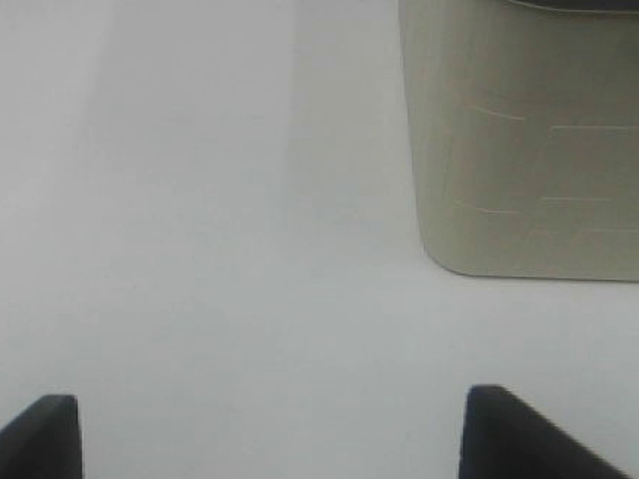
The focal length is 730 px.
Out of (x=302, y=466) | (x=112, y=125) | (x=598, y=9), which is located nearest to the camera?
(x=598, y=9)

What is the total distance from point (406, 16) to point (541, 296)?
0.237m

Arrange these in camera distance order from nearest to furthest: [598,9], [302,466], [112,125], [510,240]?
[598,9], [302,466], [510,240], [112,125]

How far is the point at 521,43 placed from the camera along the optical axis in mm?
327

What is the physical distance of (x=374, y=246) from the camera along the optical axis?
0.466m

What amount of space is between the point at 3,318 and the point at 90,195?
10.6 cm

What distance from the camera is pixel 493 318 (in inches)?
17.10

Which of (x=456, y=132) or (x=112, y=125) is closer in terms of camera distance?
(x=456, y=132)

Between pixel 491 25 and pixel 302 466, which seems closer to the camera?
pixel 491 25

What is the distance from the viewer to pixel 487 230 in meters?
0.418

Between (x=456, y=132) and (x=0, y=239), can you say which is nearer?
(x=456, y=132)

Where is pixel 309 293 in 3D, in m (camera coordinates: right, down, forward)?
(-0.006, 0.033, 0.441)

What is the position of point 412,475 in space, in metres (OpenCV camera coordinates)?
(0.046, 0.119, 0.372)

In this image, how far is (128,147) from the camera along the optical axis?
51.9 centimetres

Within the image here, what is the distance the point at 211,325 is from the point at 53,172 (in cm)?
17.4

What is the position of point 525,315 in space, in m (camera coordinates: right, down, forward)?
(0.119, 0.044, 0.437)

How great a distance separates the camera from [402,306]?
43.7cm

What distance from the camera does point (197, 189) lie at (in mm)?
495

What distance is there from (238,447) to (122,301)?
0.118 metres

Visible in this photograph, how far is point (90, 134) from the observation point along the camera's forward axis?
0.527 m

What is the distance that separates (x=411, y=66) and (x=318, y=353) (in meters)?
0.224

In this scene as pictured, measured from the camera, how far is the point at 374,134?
1.757 feet

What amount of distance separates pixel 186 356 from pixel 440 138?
18.4 centimetres
